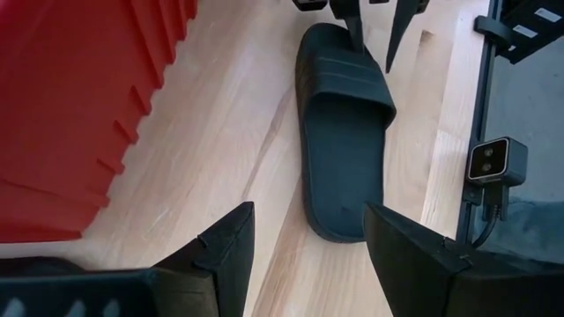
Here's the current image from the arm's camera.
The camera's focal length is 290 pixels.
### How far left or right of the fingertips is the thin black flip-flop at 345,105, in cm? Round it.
right 5 cm

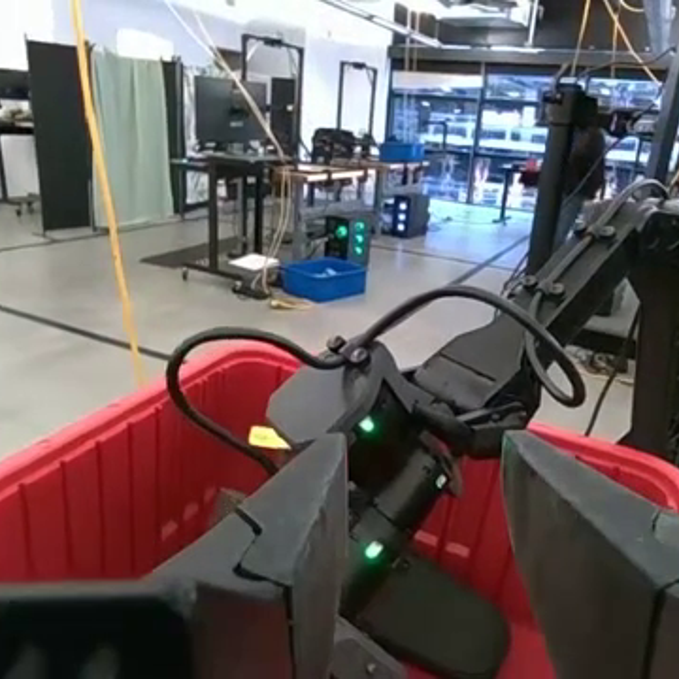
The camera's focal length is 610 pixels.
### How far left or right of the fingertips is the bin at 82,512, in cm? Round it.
left 22 cm

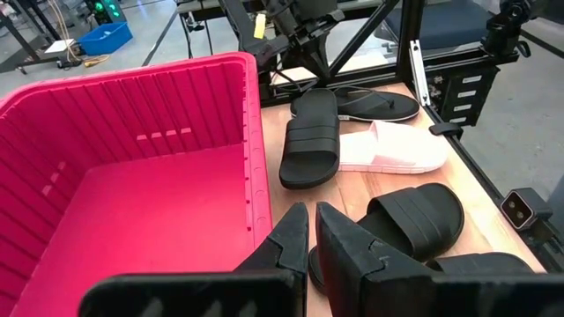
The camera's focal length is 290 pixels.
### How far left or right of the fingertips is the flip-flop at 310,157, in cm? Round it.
right 4 cm

